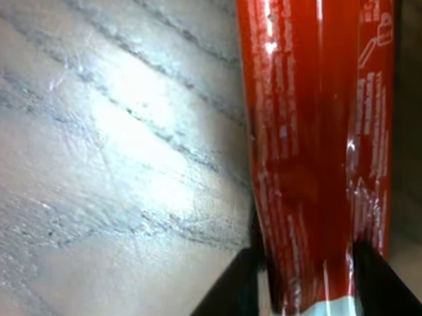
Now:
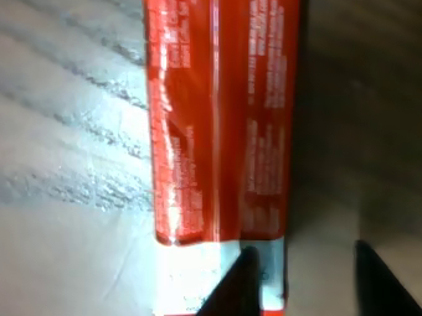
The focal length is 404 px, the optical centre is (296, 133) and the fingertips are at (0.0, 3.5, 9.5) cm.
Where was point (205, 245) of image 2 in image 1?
[318, 305]
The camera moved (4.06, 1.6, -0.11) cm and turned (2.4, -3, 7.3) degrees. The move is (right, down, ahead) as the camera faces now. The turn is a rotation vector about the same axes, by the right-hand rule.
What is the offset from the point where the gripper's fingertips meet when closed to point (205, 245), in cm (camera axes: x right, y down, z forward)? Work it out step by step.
Match in image 1: (318, 305)
Lens distortion: small
Without the rotation = (318, 305) rotated by (-2.4, 3, -7.3) degrees = (363, 321)
Parallax in x = 363 - 205 = 158 px
Pixels from centre = 363 - 296 = 67 px
Depth = (focal length × move right - pixels from centre × move ahead) / parallax = (404 × 4.06 - 67 × (-0.11)) / 158 = (1640.24 - (-7.37)) / 158 = 1647.61 / 158 = 10.4 cm
Right of the camera = (x - centre x) × depth / focal length = (205 - 296) × 10.4 / 404 = -2.3 cm
Down from the camera = (y - centre y) × depth / focal length = (245 - 133) × 10.4 / 404 = 2.9 cm
From the fingertips = (right, down, depth) - fingertips = (-2.3, 2.9, 10.4) - (0.0, 3.5, 9.5) = (-2.3, -0.6, 0.9) cm
Would the fingertips close on that exact spot? maybe
